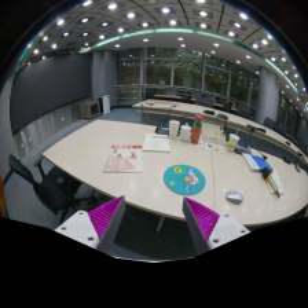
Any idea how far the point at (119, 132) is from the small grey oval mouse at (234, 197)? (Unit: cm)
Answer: 98.9 cm
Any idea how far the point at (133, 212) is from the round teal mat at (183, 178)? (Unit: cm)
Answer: 85.9 cm
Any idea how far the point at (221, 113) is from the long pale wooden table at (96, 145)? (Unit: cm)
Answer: 229.2 cm
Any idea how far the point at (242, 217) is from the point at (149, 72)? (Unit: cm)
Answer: 571.3 cm
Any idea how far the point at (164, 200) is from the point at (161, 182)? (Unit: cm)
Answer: 10.6 cm
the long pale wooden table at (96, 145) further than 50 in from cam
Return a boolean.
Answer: false
